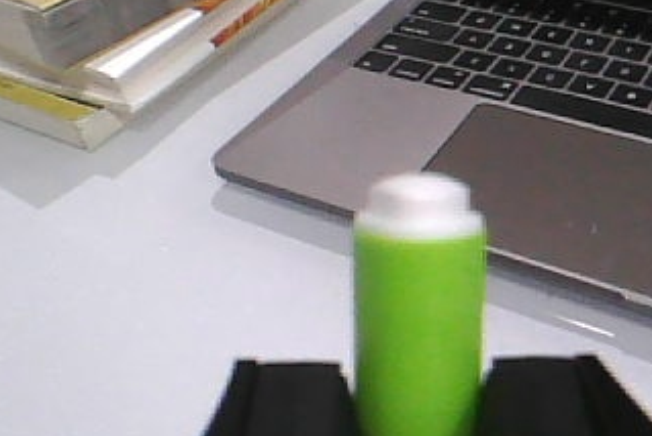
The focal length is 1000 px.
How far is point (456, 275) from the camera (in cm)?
10.2
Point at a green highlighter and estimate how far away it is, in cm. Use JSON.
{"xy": [417, 373], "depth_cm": 10.4}
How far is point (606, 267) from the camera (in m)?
0.354
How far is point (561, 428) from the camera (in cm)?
9.9
